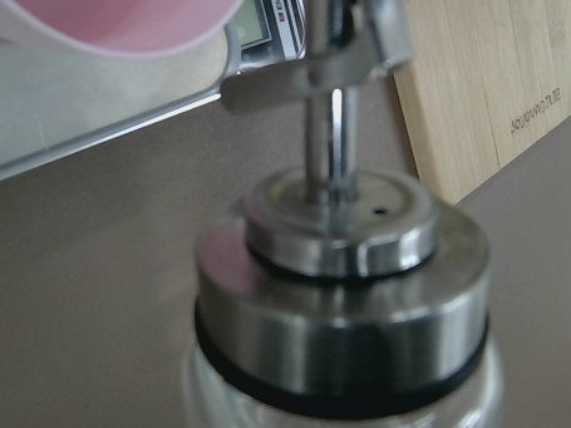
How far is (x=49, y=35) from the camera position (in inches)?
4.68

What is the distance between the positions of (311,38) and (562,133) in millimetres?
415

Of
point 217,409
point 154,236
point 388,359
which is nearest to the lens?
point 388,359

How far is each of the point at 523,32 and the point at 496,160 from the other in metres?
0.09

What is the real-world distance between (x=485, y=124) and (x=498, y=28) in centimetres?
6.6

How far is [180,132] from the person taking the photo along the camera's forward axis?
276 mm

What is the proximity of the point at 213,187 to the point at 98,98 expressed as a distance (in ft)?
0.30

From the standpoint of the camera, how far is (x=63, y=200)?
0.25m

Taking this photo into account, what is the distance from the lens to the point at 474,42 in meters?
0.38

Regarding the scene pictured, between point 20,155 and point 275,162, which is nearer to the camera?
point 20,155

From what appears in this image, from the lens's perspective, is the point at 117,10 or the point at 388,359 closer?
the point at 388,359

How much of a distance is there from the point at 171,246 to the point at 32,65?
0.11 metres

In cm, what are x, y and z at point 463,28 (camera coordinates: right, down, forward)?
(11.4, -11.9, 36.6)

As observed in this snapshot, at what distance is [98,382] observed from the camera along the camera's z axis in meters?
0.27

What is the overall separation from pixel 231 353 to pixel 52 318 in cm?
11.7

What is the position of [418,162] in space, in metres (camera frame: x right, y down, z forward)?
(0.087, -0.034, 0.378)

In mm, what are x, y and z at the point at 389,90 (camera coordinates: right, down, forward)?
(65, -77, 357)

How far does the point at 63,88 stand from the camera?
0.20 metres

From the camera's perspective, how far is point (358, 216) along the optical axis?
172 millimetres

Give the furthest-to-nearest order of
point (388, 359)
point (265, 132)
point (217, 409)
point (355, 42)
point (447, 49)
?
1. point (447, 49)
2. point (265, 132)
3. point (217, 409)
4. point (388, 359)
5. point (355, 42)

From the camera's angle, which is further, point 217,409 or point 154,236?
point 154,236

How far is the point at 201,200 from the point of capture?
11.38 inches

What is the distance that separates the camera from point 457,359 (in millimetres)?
182
